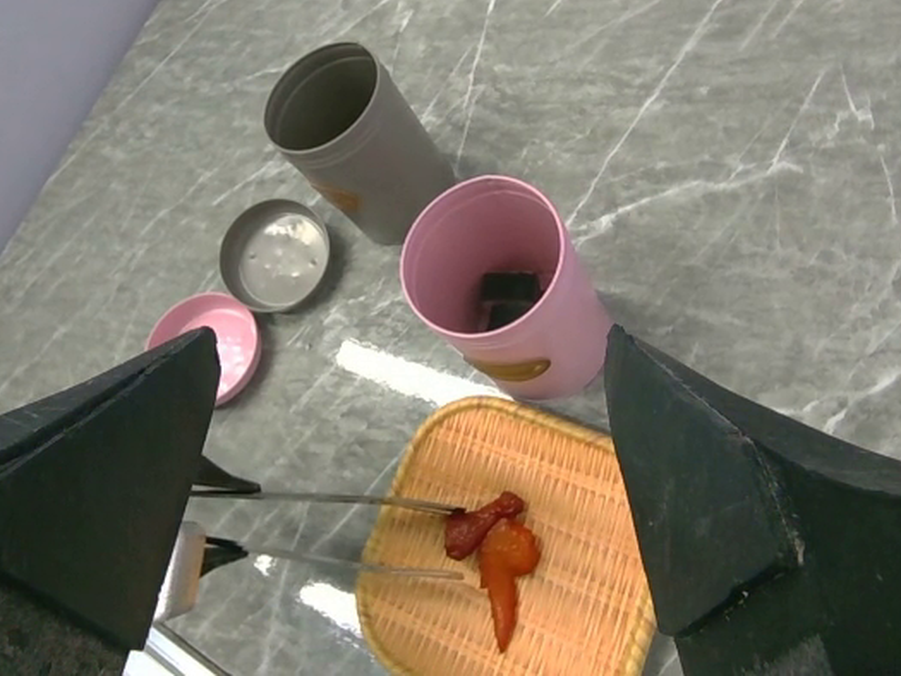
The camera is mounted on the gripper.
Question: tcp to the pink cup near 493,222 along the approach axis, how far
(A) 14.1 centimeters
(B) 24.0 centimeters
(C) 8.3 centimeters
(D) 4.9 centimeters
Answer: (B) 24.0 centimeters

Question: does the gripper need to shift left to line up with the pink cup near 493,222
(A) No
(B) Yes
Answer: (A) No

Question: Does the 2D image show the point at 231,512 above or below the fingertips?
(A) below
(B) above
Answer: (A) below

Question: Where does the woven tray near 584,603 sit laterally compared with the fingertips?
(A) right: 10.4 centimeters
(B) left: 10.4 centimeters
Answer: (A) right: 10.4 centimeters

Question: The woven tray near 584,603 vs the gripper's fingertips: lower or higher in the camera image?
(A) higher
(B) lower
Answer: (B) lower

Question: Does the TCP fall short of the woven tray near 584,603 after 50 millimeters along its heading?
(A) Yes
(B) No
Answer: (B) No

